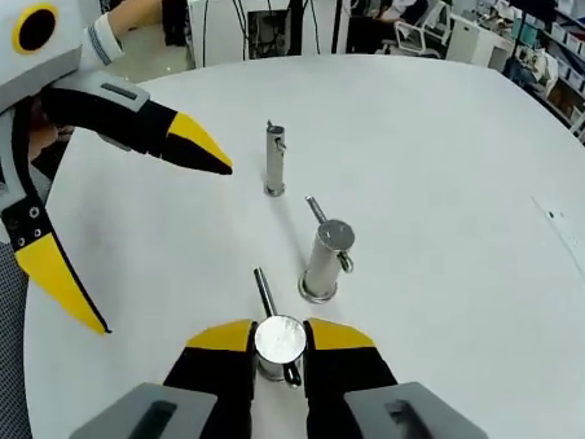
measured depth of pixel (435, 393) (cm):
13.8
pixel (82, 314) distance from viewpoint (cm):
8.1
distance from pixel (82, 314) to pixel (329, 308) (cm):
14.5
